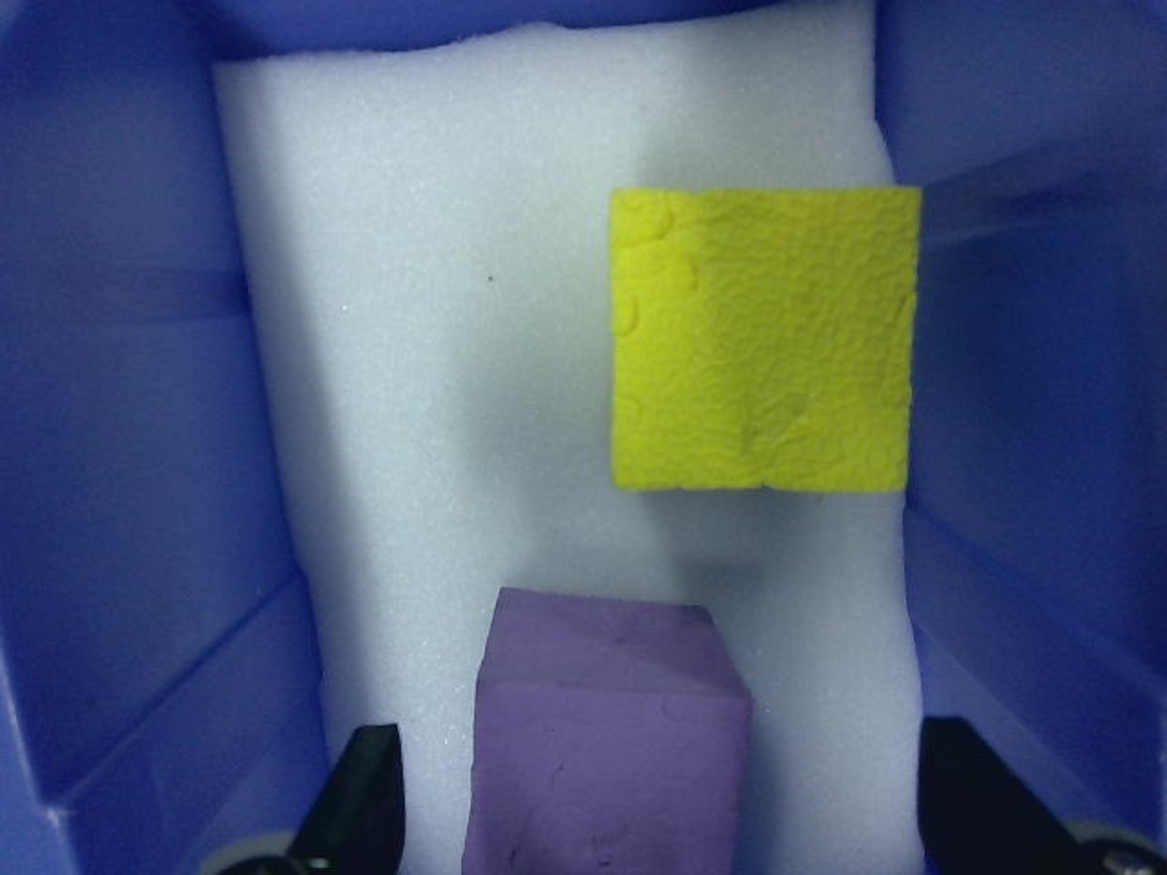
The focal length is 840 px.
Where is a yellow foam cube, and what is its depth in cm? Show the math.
Pixel: (766, 338)
Edges: (613, 340), (910, 340)
Apparent span = 910 - 613 = 297 px
Physical span: about 5.8 cm
Distance = focal length * physical span / apparent span = 840 * 5.8 / 297 = 16.4 cm
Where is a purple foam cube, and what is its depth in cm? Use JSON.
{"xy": [611, 741], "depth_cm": 18.5}
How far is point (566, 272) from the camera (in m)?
0.23
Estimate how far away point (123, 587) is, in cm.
16.5
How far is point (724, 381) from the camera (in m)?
0.17
